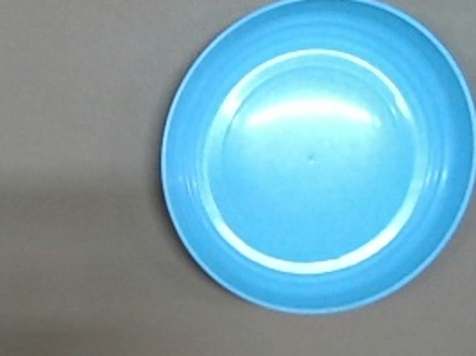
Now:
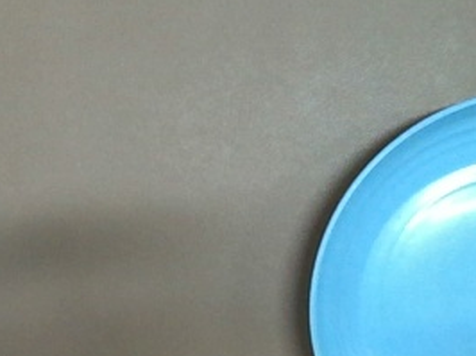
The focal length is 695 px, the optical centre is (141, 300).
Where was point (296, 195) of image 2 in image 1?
[154, 80]
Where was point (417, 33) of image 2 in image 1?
out of view
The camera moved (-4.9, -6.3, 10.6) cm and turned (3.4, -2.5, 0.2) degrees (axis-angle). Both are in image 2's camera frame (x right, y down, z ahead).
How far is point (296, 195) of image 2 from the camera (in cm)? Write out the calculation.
In image 1: (154, 80)
Lens distortion: small
Without the rotation = (154, 80) rotated by (-3.4, 2.5, -0.2) degrees = (183, 124)
Disparity in x = 183 − 296 = -113 px
Pixels from centre = 183 − 141 = 42 px
Depth = (focal length × move right − pixels from centre × move ahead) / disparity = (695 × (-4.9) − 42 × 10.6) / (-113) = (-3405.5 − 445.2) / (-113) = -3850.7 / (-113) = 34.1 cm
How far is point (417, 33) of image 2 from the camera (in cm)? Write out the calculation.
In image 1: out of view, so can't triangulate
Depth ≈ 32.9 cm
